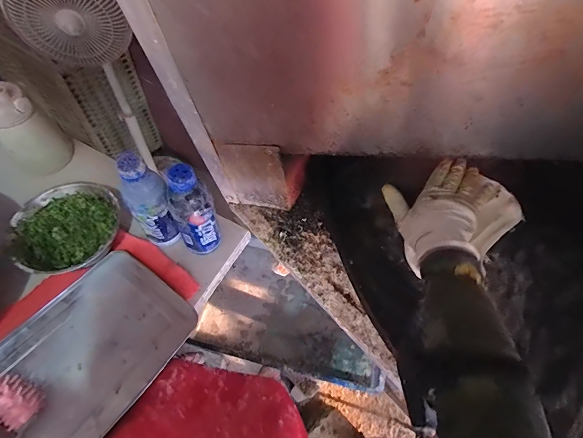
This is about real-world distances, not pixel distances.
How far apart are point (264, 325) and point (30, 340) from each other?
0.493m

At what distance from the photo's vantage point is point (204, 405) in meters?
0.566

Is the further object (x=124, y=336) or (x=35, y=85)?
(x=35, y=85)

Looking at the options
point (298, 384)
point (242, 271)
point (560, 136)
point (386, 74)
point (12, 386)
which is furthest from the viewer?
point (242, 271)

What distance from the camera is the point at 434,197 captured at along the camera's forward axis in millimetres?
462

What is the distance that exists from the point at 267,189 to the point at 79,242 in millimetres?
363

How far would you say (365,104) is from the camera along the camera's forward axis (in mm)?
367

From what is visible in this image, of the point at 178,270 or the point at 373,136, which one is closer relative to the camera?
the point at 373,136

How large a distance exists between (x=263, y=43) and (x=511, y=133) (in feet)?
0.946

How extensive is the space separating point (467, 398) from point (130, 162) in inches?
19.60

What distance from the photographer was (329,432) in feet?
3.350

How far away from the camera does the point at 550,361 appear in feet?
1.411

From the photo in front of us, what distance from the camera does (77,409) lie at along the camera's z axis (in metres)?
0.513

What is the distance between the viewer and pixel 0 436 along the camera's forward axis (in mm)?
465

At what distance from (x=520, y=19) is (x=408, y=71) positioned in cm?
8.7

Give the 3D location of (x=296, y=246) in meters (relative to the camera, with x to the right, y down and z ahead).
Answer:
(0.008, 0.048, 0.586)

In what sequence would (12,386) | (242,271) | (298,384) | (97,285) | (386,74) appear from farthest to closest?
(242,271) → (298,384) → (97,285) → (12,386) → (386,74)

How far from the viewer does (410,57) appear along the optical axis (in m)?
0.312

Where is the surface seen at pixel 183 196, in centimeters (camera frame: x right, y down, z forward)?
(-16.5, -3.3, 52.3)

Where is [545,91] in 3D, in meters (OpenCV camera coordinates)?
(0.243, -0.122, 0.339)

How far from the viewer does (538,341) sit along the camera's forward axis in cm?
44.3

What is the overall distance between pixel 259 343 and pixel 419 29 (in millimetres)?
757
